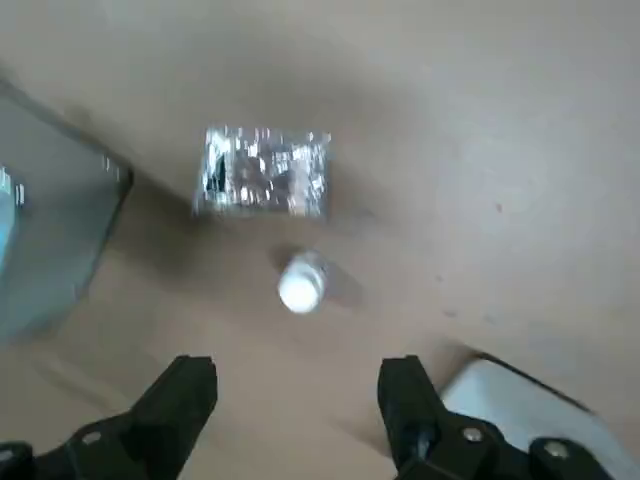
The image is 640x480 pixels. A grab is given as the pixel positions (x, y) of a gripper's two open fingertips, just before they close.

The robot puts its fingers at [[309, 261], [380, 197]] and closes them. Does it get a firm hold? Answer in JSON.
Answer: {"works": false, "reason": "finger_hits_object"}

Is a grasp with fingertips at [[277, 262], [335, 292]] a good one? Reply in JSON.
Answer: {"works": true}

